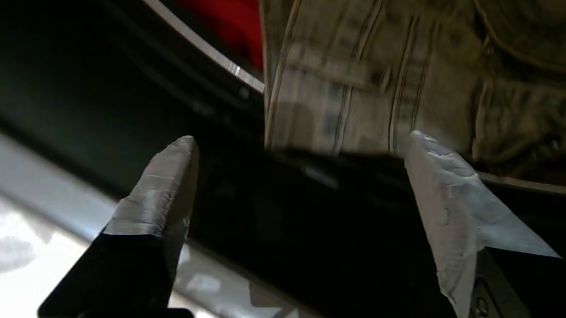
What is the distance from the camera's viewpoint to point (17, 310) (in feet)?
1.467

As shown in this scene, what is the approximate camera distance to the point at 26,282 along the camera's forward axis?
18.01 inches

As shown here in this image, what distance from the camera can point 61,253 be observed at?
1.552 ft

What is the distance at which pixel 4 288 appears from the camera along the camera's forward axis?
451mm

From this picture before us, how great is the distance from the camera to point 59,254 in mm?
472
